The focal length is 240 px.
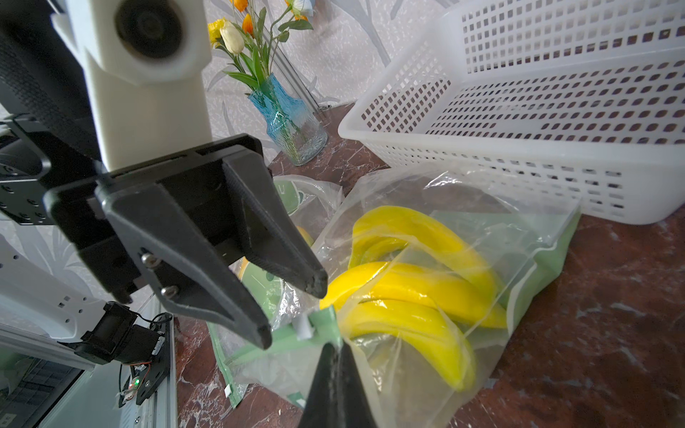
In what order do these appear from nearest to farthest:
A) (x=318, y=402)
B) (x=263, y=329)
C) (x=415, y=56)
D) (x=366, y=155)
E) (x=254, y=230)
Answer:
(x=318, y=402), (x=263, y=329), (x=254, y=230), (x=415, y=56), (x=366, y=155)

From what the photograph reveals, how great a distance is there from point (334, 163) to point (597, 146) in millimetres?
445

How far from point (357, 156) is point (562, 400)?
16.66 inches

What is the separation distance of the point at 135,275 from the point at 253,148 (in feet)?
0.310

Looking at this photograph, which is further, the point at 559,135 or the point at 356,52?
the point at 356,52

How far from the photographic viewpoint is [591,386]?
150mm

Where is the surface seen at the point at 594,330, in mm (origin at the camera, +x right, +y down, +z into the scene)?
(176, 72, 163)

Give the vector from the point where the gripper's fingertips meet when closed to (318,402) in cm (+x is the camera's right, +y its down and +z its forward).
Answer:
(-0.5, -0.3, -3.0)

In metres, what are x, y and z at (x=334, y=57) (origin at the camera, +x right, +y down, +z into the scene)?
(0.000, -0.413, 0.675)

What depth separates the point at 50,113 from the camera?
0.440 ft

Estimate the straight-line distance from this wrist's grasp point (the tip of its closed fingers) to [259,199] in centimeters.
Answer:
7.3

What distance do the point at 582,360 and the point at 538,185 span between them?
0.117 meters

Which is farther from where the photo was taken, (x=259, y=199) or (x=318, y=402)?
(x=259, y=199)

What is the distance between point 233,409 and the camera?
1.001 feet

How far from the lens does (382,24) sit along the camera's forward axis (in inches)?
20.20

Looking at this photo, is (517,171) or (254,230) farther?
(517,171)

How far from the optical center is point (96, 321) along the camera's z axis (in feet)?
1.385

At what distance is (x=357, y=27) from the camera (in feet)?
1.828

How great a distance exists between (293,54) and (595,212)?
2.705ft

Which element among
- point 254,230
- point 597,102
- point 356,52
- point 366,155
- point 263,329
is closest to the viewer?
point 263,329

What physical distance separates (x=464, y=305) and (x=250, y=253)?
0.506 ft

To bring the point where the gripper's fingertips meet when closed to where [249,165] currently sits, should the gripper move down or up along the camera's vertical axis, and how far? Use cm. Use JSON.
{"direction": "up", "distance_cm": 7.6}

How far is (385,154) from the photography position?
0.333 metres

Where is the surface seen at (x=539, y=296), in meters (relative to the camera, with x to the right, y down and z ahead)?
(0.163, 0.059, 0.190)

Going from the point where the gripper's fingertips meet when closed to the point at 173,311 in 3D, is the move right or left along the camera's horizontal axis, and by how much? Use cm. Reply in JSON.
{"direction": "left", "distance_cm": 8.3}

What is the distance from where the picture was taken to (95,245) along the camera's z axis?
114 millimetres

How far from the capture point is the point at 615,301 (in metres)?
0.165
